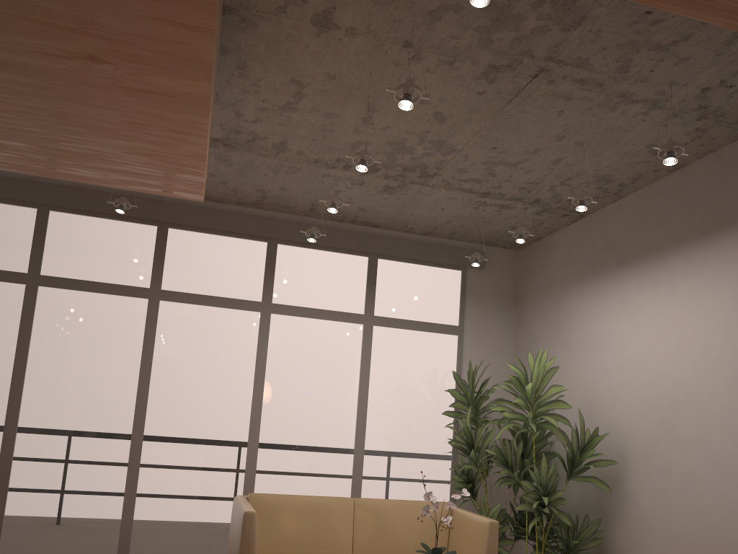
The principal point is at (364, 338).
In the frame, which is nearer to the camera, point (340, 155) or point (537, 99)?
point (537, 99)

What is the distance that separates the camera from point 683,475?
4.29 m

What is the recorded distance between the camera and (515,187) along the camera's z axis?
5.19 metres

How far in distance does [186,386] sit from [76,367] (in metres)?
0.94

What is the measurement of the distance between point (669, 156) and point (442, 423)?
11.8 feet

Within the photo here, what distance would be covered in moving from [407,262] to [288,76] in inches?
117

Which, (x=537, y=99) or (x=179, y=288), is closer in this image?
(x=537, y=99)

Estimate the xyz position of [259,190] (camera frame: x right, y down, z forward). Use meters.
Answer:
(-0.94, -1.32, 5.67)

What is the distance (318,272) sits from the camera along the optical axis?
6259 millimetres

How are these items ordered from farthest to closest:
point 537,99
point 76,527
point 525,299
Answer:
point 525,299, point 76,527, point 537,99

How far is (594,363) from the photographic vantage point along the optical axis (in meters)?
5.37

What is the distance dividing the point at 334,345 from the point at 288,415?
801mm

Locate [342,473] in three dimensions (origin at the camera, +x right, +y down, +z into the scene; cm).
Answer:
(-21, 129, 608)

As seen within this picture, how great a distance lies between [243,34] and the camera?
3.41 metres

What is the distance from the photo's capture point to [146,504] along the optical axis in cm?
559

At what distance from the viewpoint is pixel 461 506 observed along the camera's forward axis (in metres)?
5.91

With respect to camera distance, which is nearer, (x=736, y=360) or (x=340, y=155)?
(x=736, y=360)

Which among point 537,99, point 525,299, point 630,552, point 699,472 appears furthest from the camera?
point 525,299

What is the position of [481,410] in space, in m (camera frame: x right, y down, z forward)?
(1.12, 0.69, 6.09)

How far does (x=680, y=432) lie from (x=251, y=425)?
140 inches

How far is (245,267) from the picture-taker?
6073 mm

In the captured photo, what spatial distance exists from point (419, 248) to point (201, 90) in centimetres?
421

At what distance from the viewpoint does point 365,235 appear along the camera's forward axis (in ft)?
21.0
